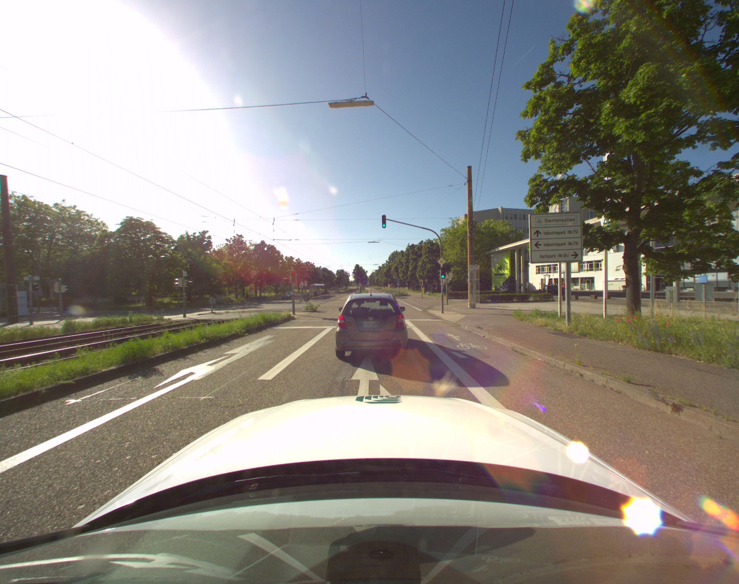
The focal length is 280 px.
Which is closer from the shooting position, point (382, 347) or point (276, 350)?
point (382, 347)

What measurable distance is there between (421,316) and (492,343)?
8712 mm

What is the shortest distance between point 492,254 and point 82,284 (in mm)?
65730

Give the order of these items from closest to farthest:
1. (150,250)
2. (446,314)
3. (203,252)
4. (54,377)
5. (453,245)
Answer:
1. (54,377)
2. (446,314)
3. (150,250)
4. (203,252)
5. (453,245)

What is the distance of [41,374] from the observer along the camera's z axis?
182 inches

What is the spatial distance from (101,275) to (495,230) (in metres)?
60.5

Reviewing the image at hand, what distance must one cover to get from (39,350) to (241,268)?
48749 millimetres

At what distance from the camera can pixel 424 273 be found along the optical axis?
55.9 meters

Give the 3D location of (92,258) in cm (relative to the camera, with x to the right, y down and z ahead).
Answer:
(-3808, -424, 3726)

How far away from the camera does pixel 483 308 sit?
20.9m

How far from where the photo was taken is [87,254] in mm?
45743

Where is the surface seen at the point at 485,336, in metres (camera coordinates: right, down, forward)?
(3.80, 1.55, 9.51)

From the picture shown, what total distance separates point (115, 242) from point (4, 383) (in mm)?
44197

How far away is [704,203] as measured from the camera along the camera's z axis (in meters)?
8.16

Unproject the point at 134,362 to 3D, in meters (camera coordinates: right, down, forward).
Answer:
(-4.94, 1.47, 5.69)

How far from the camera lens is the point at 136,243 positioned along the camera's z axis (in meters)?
36.9

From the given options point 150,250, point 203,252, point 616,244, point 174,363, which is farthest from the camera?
point 203,252

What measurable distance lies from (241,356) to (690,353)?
9831 mm

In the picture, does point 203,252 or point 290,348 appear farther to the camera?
point 203,252

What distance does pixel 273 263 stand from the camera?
6771cm

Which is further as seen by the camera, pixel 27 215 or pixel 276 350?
pixel 27 215

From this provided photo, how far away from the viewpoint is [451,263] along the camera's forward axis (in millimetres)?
54845

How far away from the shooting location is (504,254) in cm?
4902
